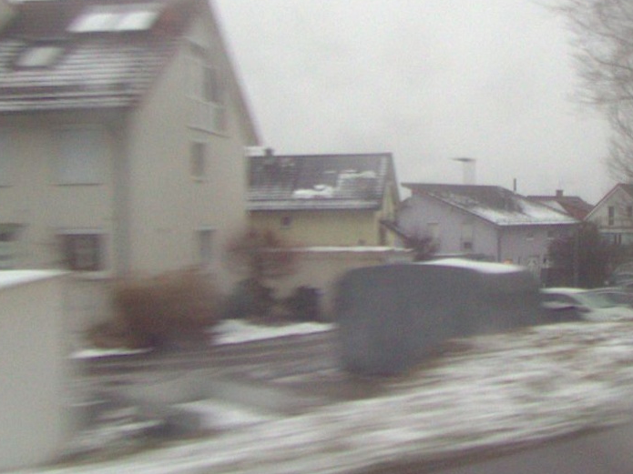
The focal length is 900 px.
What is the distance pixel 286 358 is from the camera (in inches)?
855

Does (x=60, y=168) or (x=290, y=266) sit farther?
(x=290, y=266)

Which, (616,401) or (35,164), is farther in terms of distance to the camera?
(35,164)

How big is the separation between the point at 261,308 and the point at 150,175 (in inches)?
301

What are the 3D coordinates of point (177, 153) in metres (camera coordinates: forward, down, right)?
(28.72, -2.50, -4.30)

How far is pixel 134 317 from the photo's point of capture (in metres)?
24.2

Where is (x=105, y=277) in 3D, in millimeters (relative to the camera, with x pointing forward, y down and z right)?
(24275, 1015, -5518)

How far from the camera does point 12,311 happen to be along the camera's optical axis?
10852 mm

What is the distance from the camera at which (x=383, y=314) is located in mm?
19292

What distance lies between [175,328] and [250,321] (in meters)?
3.82

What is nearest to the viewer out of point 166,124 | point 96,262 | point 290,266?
point 96,262

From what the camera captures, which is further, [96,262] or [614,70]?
[96,262]

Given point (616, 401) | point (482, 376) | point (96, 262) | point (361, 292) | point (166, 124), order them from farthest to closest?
1. point (166, 124)
2. point (96, 262)
3. point (361, 292)
4. point (482, 376)
5. point (616, 401)

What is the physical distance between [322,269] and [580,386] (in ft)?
76.8

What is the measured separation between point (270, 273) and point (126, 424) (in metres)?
14.9

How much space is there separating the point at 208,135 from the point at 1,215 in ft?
25.7

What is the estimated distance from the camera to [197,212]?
30467 millimetres

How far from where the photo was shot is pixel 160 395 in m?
13.7

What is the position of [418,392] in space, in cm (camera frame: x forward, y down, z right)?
(797, 134, 92)

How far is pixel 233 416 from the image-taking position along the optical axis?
12839 mm

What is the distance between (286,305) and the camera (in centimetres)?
3023

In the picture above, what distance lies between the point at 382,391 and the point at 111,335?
643 inches

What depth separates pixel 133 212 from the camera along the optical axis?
84.3 ft
